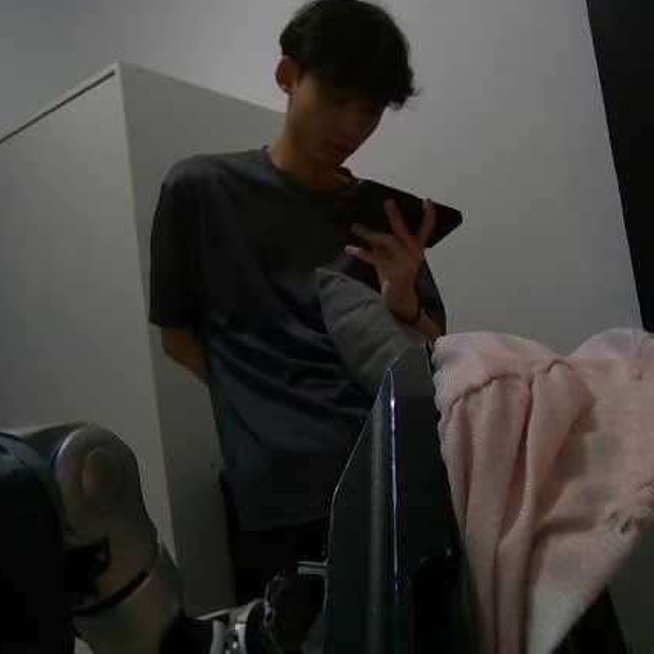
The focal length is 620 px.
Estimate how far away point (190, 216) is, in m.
0.920
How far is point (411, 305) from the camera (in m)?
0.868
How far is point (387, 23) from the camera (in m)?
0.869
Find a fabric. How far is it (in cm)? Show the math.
Position in the image: (240, 237)
Edges: (258, 527), (267, 155)
Span in the image = √((267 - 258)² + (527 - 155)²) = 372 px
Physical span ≈ 56.4 cm
Distance from the camera = focal length · physical span / span in the image = 620 · 56.4 / 372 = 94.0 cm
